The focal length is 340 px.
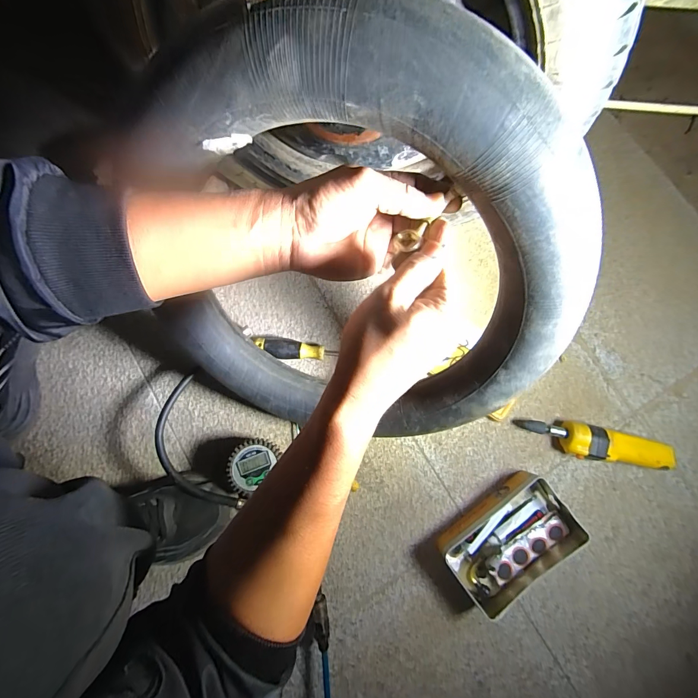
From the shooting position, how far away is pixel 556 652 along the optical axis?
0.452 m

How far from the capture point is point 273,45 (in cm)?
18.8

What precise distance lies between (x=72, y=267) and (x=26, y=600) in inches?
6.89

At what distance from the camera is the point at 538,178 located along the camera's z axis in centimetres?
20.1

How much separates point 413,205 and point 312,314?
1.044ft

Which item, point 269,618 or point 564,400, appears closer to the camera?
point 269,618

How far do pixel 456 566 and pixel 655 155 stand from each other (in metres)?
0.744

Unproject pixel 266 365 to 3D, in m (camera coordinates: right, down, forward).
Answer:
(-0.108, 0.021, 0.444)

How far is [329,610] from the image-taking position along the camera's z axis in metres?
0.466

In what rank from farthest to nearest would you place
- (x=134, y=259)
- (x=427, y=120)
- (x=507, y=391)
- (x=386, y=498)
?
(x=386, y=498)
(x=507, y=391)
(x=134, y=259)
(x=427, y=120)

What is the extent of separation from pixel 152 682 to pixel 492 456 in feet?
1.453

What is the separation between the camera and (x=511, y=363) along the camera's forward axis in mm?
312

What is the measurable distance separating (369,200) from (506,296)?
140 millimetres

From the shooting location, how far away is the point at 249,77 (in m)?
0.198

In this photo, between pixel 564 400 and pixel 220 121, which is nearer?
pixel 220 121

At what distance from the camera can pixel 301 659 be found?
463mm

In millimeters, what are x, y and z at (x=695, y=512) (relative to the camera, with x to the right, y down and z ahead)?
(489, 230, 478)

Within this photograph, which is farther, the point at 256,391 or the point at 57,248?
the point at 256,391

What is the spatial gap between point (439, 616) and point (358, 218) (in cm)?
52.2

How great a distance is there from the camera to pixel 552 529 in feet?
1.513

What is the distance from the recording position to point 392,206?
23.6 cm

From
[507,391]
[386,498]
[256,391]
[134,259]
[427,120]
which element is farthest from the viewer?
[386,498]

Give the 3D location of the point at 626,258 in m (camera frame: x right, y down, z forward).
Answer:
(0.447, -0.146, 0.546)
